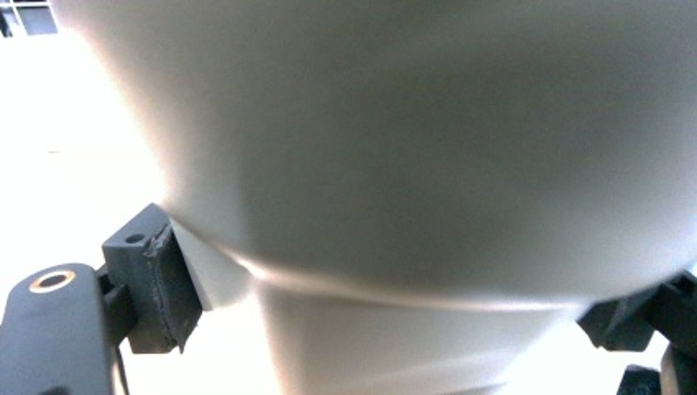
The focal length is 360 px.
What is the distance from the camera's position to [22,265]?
6.23 inches

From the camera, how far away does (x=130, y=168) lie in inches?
8.74
